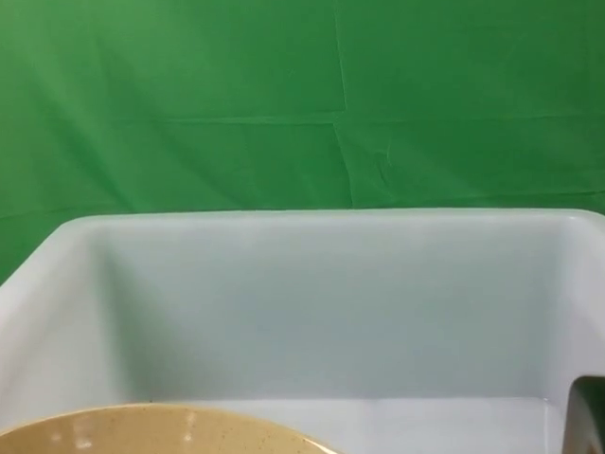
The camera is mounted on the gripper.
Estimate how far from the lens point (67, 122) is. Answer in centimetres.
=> Approximately 66.4 cm.
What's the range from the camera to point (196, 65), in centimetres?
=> Approximately 64.7 cm.
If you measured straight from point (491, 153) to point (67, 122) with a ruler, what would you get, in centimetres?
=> Approximately 32.9 cm.
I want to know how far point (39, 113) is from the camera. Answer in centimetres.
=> Approximately 66.3 cm.
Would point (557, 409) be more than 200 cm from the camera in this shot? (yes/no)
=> No.
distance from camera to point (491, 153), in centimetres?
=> Approximately 65.9 cm.
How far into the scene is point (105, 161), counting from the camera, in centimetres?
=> Approximately 67.3 cm.
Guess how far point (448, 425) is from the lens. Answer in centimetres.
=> Approximately 63.4 cm.
